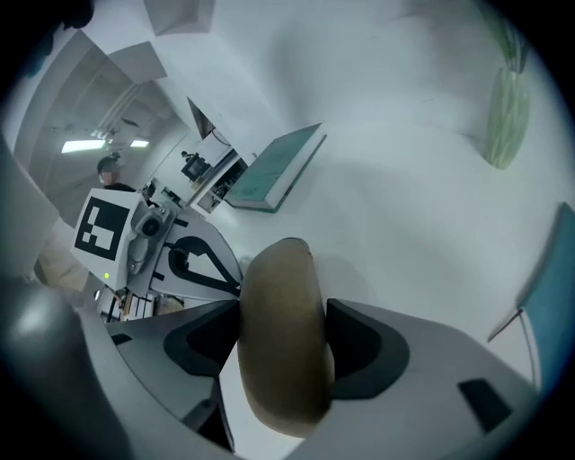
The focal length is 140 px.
In three-dimensional space, how far apart are the surface at (335, 113) and the surface at (182, 133)?
Approximately 4908 mm.
In three-dimensional space, how far apart are the surface at (375, 245) and the surface at (292, 148)?
Approximately 245 mm.
In three-dimensional space, how far apart are the surface at (198, 289) and the surface at (329, 200)?
Approximately 190 mm.
